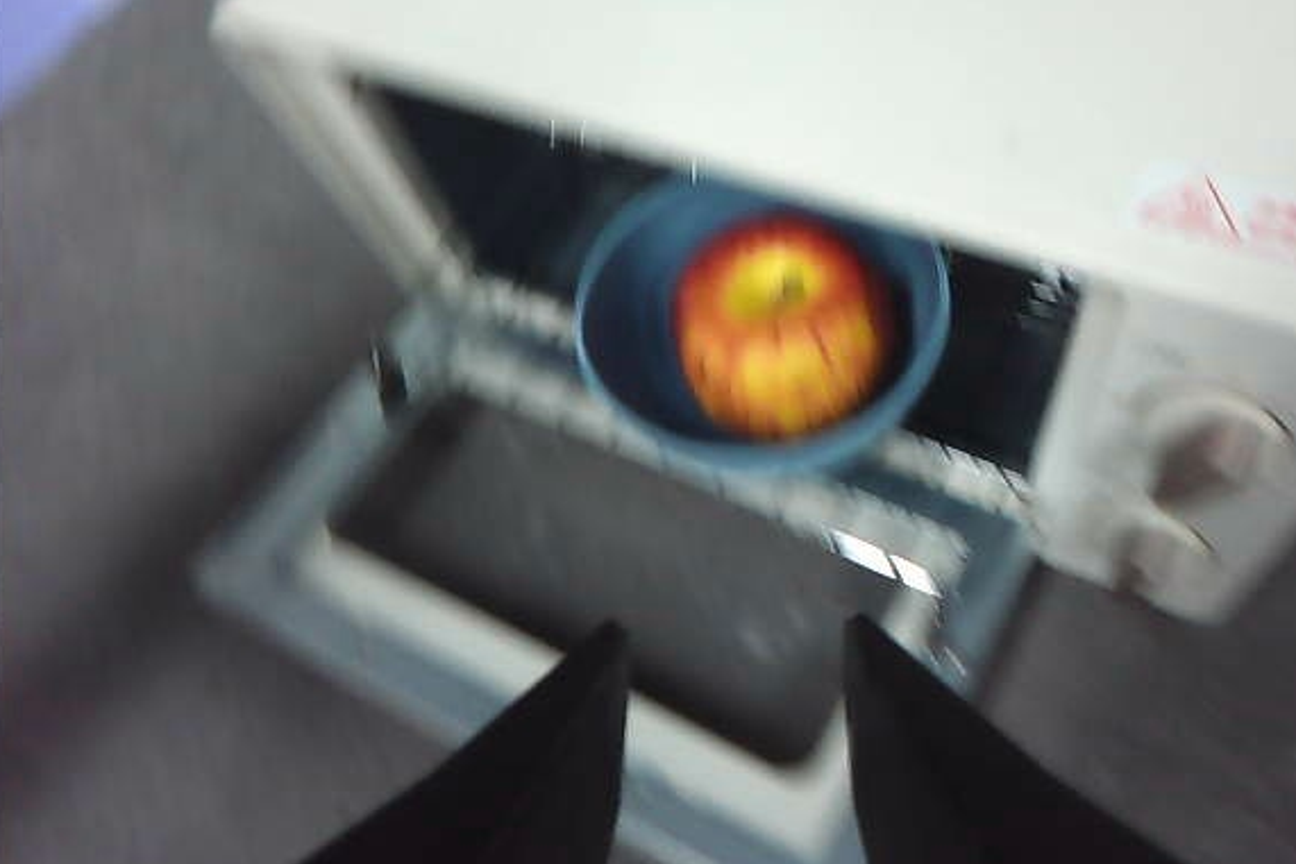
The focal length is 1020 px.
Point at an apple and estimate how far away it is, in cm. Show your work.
Position in the image: (781, 309)
Edge pixels: (733, 227), (830, 422)
Size in pixels = √((830 − 733)² + (422 − 227)²) = 218 px
Real size ≈ 7.0 cm
Distance = focal length × real size ÷ size in pixels = 1020 × 7.0 ÷ 218 = 32.8 cm
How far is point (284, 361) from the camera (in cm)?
51.5
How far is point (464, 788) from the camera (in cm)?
8.3
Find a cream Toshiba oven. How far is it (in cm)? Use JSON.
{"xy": [1145, 91], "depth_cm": 24.9}
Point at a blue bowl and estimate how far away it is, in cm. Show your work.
Position in the image: (638, 257)
Edge pixels: (579, 287), (922, 384)
Size in pixels = √((922 − 579)² + (384 − 287)²) = 356 px
Real size ≈ 11.6 cm
Distance = focal length × real size ÷ size in pixels = 1020 × 11.6 ÷ 356 = 33.2 cm
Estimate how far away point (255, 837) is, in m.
0.397
